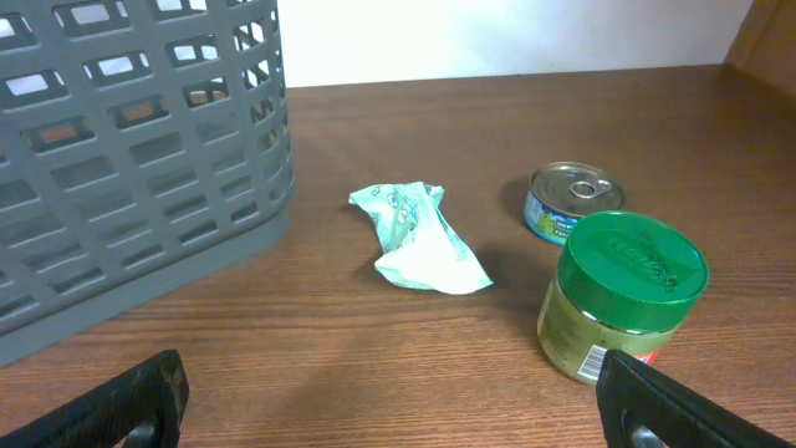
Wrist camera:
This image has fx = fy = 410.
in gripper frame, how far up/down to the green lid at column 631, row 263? 3.2 cm down
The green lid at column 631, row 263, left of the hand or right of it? right
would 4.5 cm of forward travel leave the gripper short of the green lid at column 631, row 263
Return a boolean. true
